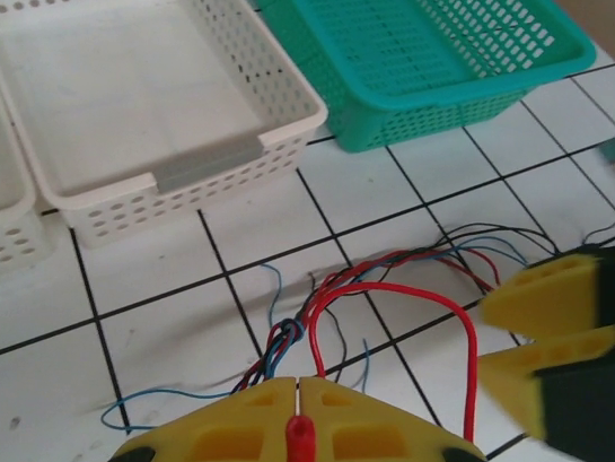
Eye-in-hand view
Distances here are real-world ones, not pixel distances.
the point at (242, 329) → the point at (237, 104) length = 22 cm
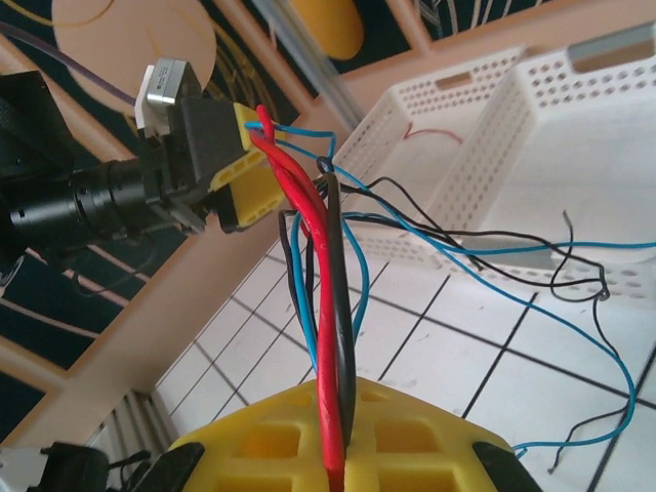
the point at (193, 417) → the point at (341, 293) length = 59 cm
